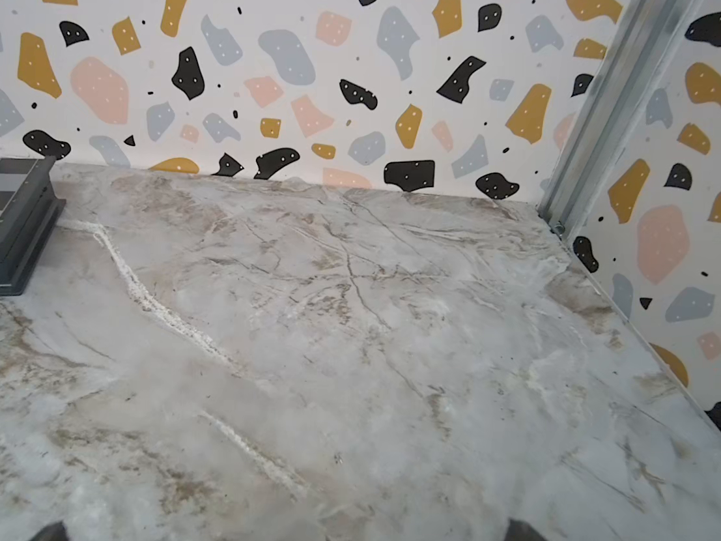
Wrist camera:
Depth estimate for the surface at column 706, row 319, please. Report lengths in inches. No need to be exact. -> approximately 15 in
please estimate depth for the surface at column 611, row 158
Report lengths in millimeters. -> approximately 486 mm
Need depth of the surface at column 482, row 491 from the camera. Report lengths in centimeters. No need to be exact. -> approximately 22 cm
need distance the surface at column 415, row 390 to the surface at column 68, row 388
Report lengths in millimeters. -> approximately 195 mm
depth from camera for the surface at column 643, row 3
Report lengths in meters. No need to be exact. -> approximately 0.44 m
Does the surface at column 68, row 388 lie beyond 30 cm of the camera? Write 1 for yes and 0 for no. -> 0
